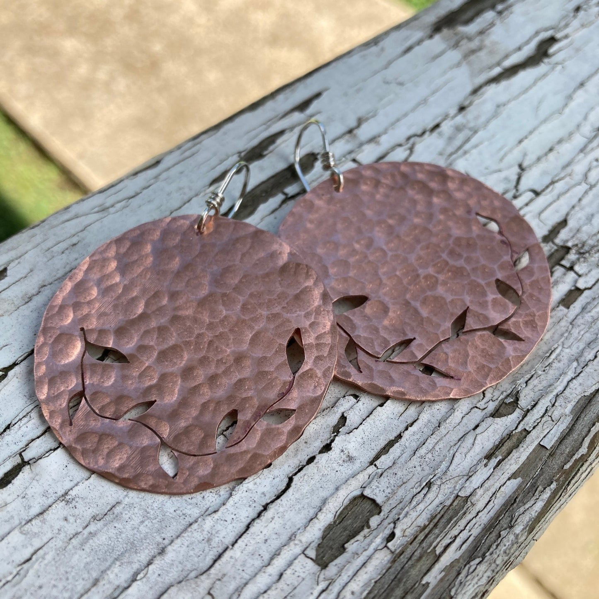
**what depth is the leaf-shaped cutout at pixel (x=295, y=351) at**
It's roughly 13.4 cm from the lens.

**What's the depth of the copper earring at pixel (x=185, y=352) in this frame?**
I'd say 13.0 cm.

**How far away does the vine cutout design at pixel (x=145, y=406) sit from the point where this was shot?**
Roughly 12.8 cm from the viewpoint.

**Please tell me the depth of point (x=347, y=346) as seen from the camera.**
Depth: 13.7 cm.

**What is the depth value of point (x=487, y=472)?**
Roughly 13.0 cm.

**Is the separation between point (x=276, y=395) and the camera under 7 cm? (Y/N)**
N

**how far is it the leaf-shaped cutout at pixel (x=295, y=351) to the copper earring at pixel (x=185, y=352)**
About 1.6 cm, straight-line.

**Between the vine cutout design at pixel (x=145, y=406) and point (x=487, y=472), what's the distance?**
Somewhere around 5.0 cm.

